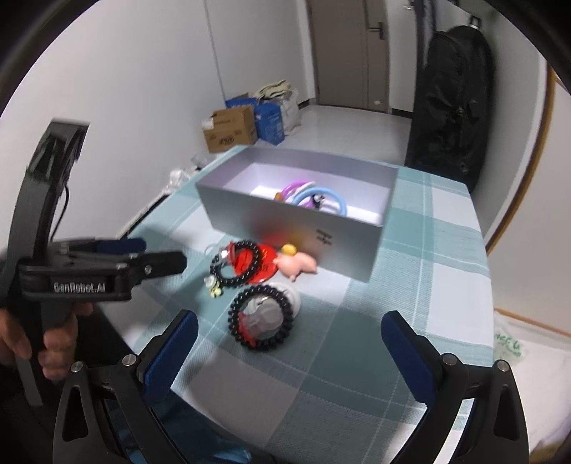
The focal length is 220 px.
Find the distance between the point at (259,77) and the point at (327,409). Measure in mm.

Straight line: 1895 millimeters.

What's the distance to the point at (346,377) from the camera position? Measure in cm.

12.6 centimeters.

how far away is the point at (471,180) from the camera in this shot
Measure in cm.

34.1 centimeters or so.

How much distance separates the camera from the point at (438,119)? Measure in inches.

Roughly 12.2 inches from the viewpoint.

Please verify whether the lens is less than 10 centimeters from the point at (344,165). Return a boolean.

false

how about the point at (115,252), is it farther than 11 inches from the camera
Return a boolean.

false

